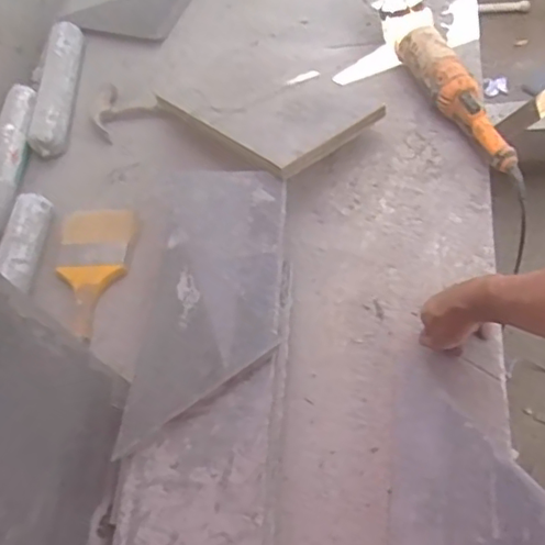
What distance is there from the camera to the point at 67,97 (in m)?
1.101

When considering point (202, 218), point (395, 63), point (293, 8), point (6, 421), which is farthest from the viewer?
point (293, 8)

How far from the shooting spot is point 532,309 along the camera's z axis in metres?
0.526

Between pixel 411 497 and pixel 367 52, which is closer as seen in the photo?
pixel 411 497

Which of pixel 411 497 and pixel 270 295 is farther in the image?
pixel 270 295

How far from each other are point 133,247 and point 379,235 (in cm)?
34.8

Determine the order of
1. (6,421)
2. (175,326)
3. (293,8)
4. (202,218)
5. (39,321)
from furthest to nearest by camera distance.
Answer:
(293,8)
(202,218)
(175,326)
(39,321)
(6,421)

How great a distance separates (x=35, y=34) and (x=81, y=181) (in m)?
0.330

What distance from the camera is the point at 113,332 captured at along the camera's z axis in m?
0.859

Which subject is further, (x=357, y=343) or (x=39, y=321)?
(x=357, y=343)

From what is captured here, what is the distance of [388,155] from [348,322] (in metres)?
0.283

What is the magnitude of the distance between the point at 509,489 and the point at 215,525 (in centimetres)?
30.9

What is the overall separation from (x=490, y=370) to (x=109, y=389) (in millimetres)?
439

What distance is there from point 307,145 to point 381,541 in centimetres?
50.4

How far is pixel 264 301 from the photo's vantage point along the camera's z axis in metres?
0.757

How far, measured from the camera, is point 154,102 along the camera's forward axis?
1.036 metres

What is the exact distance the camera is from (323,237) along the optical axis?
34.75 inches

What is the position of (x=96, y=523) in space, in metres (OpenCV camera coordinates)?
(-0.182, 0.266, 0.685)

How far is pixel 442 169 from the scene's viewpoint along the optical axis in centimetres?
90.8

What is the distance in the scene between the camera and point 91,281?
909 millimetres

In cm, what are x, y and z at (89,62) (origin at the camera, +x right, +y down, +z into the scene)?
(-29.7, -34.9, 114.8)

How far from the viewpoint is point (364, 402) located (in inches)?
29.40

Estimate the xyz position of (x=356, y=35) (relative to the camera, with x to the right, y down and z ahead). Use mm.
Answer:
(147, -397, 1090)
